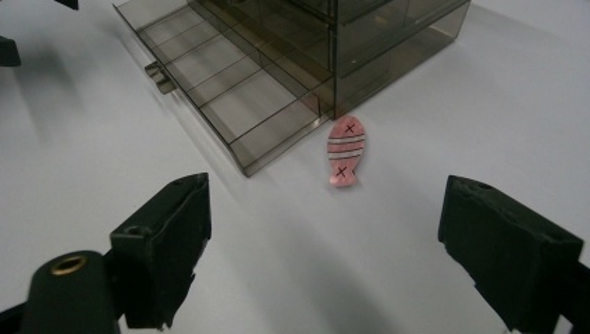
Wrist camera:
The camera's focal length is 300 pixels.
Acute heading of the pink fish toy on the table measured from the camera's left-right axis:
83°
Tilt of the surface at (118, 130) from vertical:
90°
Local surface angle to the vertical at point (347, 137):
87°
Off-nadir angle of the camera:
34°
